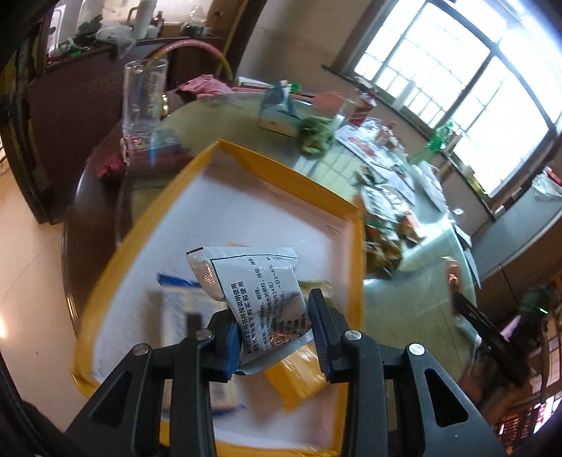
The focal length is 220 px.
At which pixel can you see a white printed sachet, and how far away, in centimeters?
(257, 298), 9.3 centimeters

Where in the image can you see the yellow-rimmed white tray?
[267,207]

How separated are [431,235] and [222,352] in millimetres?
630

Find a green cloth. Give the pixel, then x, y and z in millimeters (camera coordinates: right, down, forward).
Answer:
[314,135], at (78, -219, 422)

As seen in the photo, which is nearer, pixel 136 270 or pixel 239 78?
pixel 136 270

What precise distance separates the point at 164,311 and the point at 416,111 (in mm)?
1946

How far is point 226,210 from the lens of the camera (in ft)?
0.81

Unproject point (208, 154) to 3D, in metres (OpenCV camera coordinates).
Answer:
(-0.086, -0.103, 0.244)

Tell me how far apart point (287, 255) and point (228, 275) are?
1.61 inches

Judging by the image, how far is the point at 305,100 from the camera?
2.113 feet

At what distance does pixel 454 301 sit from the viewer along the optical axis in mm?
189

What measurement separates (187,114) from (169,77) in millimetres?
1016

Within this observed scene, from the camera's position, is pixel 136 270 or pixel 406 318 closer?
pixel 136 270

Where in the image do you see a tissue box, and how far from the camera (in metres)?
(278, 116), 0.380 metres

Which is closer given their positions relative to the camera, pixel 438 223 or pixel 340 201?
pixel 340 201

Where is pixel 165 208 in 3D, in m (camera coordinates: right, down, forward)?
(-0.114, -0.029, 0.197)

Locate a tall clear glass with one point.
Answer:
(142, 100)

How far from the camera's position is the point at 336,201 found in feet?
0.96

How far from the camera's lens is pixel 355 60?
3.822 feet

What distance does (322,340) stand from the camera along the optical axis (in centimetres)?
7.4

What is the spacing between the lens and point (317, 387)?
147mm

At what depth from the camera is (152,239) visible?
18.5cm
